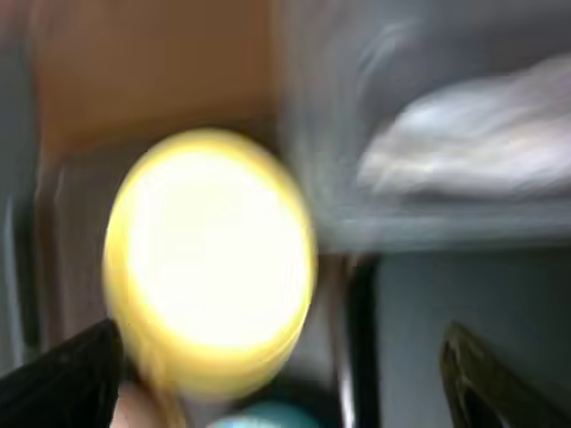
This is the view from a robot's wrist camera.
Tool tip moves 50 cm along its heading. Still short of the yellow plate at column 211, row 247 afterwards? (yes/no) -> no
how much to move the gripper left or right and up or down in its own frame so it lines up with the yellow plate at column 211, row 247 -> Shift 5.4 cm left and 8.4 cm down.
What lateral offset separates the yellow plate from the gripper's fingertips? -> Best guess: 5.4 cm left.
